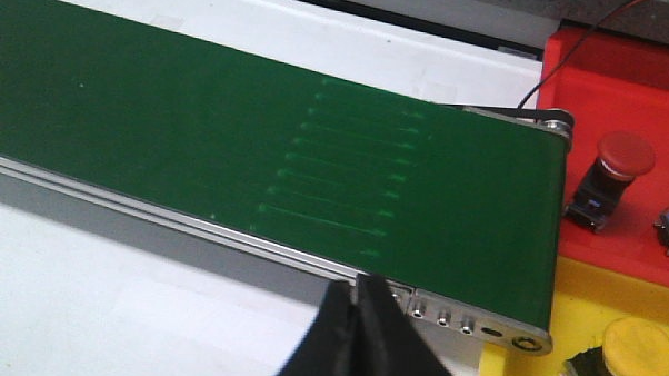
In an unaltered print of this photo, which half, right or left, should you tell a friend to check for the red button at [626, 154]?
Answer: right
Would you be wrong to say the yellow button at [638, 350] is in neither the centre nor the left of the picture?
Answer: no
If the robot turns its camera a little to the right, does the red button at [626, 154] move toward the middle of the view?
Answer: yes
